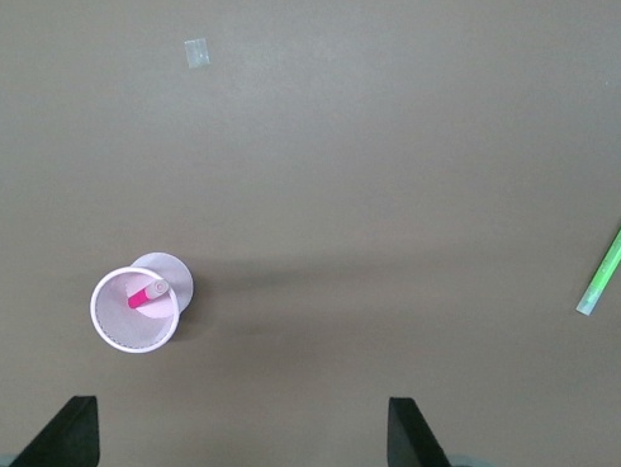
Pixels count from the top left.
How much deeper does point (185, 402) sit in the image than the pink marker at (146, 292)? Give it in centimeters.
Roughly 10.0 centimetres

